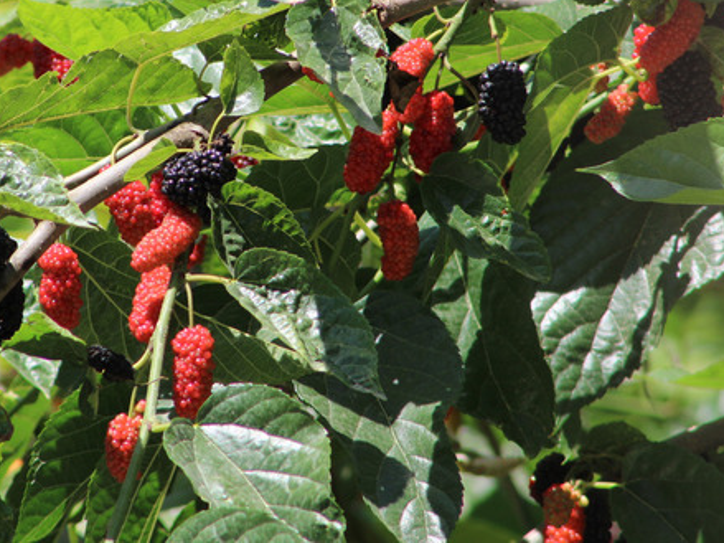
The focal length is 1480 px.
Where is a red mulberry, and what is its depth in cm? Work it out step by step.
Position in the image: (192, 370)
Edge pixels: (188, 418), (197, 325)
Size in the image = √((197 - 188)² + (418 - 325)²) = 93 px
Physical size ≈ 2.2 cm
Distance = focal length × physical size / size in the image = 1480 × 2.2 / 93 = 35.0 cm
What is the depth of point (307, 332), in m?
0.357
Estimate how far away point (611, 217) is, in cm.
44.9
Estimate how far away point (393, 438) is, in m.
0.390
